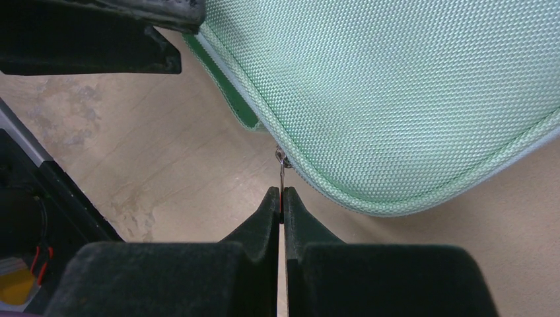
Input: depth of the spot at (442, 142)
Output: Roughly 11.0cm from the viewpoint.
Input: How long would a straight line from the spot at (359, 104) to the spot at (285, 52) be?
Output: That's roughly 3.8cm.
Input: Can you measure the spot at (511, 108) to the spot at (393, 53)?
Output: Looks like 4.8cm.
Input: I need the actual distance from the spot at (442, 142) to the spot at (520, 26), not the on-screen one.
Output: Somewhere around 5.0cm.
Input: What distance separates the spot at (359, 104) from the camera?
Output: That's 11.7cm.
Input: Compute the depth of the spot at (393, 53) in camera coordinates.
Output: 11.5cm or so.
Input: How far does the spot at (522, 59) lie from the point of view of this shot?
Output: It's roughly 10.4cm from the lens.
